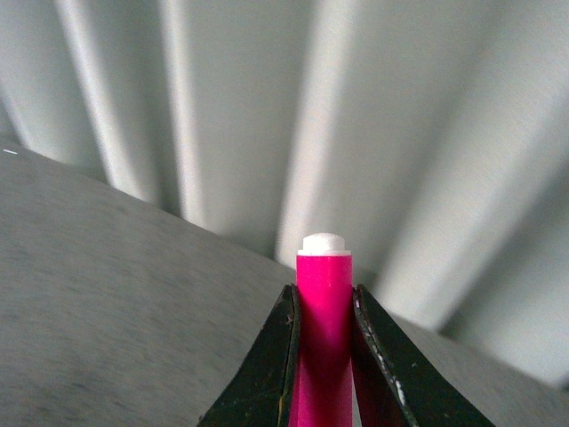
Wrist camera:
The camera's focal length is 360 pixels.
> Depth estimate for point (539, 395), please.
31.5 centimetres
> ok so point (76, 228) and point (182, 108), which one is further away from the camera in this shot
point (76, 228)
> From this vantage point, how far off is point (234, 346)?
31.9 centimetres
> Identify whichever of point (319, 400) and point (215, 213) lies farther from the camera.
point (215, 213)
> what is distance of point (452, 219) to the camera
27.2 centimetres
